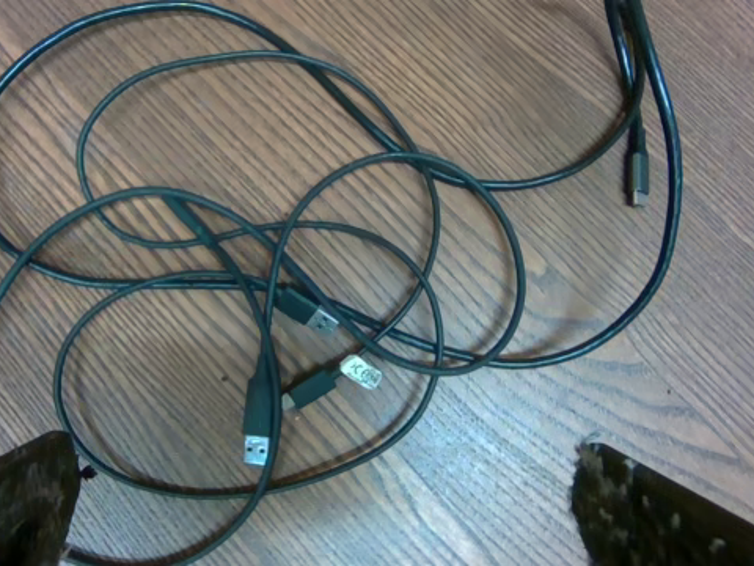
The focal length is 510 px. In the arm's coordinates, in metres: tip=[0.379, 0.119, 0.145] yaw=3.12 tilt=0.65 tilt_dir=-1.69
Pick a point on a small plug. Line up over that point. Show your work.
Small plug: pixel (297, 305)
Spot straight below the gripper: (306, 416)
Error right in the image ≈ -0.005 m
Error up in the image ≈ 0.051 m
Image right, in the arm's axes = (cos(yaw), sin(yaw)) = (cos(3.12), sin(3.12)) = (-1.000, 0.022)
Image up, in the arm's axes = (-sin(yaw), cos(yaw)) = (-0.022, -1.000)
Move = error right × image right + error up × image up = -0.005 × (-1.000, 0.022) + 0.051 × (-0.022, -1.000) = (0.004, -0.051) m
New position = tip + move = (0.379, 0.119) + (0.004, -0.051) = (0.383, 0.068) m
Distance to move = √(0.004² + (-0.051)²) = 0.051 m
Lined up already (within 0.02 m)? 0.051 ≥ 0.02, so no
